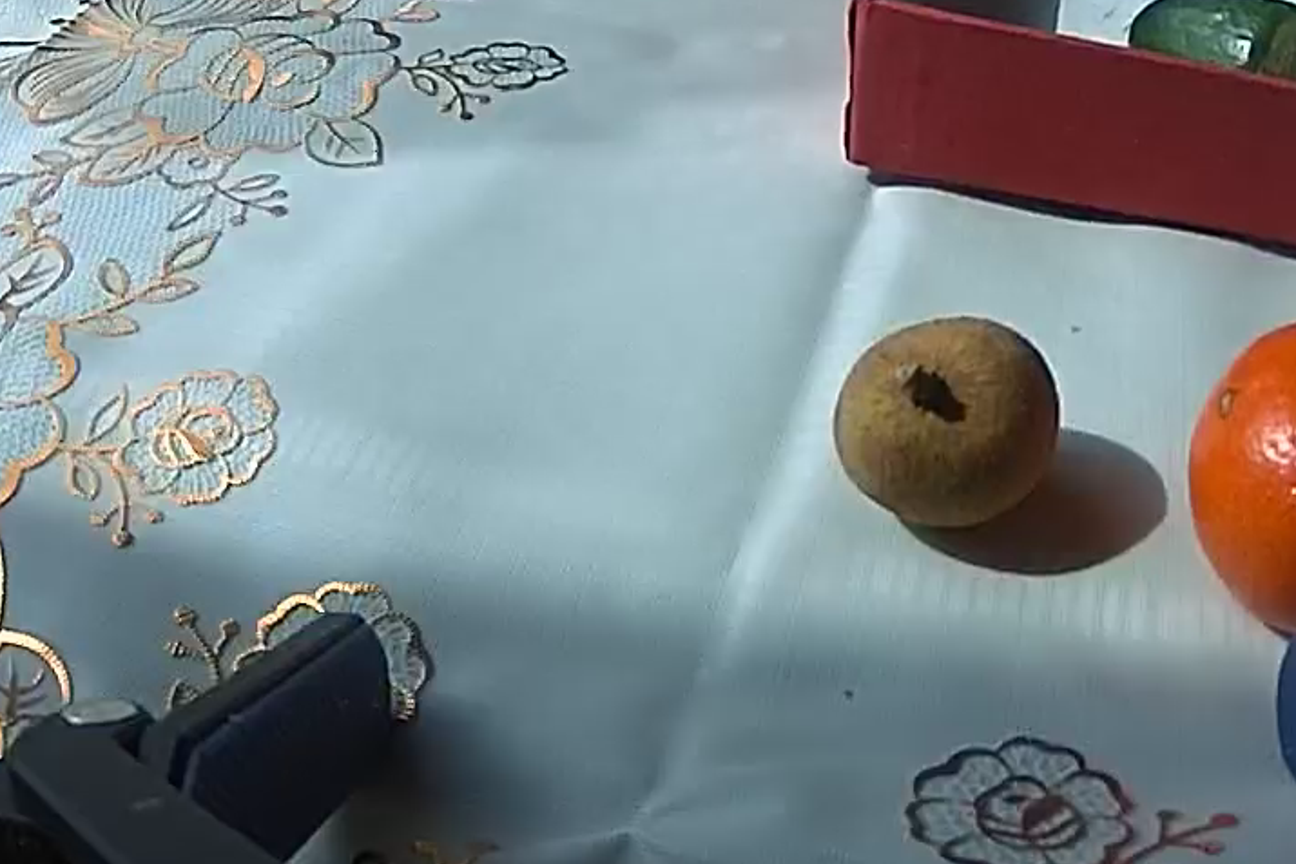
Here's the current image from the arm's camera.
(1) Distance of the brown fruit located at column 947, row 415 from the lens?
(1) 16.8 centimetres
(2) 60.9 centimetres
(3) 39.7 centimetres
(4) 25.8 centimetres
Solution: 1
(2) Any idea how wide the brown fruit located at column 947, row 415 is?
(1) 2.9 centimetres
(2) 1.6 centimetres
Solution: 1
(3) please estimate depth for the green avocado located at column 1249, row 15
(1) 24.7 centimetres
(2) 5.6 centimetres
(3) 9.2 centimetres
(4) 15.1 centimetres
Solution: 1
